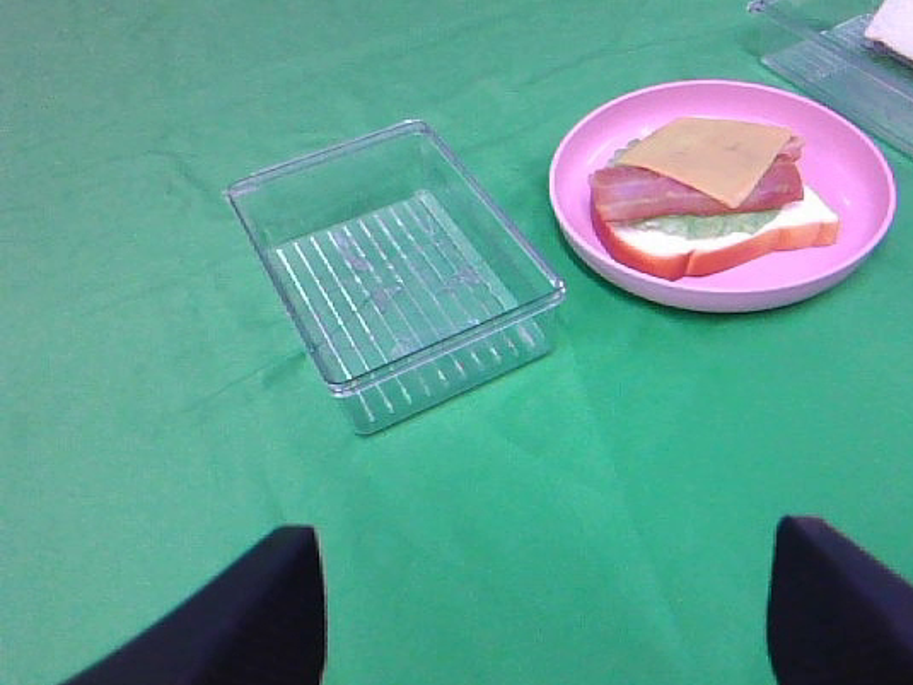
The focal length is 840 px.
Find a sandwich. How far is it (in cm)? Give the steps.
Location: (707, 195)
Opposite edges: (592, 221), (799, 170)
Span in the image = sqrt((799 - 592)^2 + (221 - 170)^2) = 213 px
True span: about 13.0 cm
Depth = focal length * true span / span in the image = 840 * 13.0 / 213 = 51.3 cm
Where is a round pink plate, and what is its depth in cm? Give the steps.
Location: (843, 164)
Opposite edges: (552, 196), (895, 196)
Span in the image = 895 - 552 = 343 px
True span: about 20.6 cm
Depth = focal length * true span / span in the image = 840 * 20.6 / 343 = 50.4 cm
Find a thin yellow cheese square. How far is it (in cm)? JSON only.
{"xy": [722, 158], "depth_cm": 53.2}
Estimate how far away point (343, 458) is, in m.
0.434
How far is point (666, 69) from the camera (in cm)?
66.6
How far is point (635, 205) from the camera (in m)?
0.507
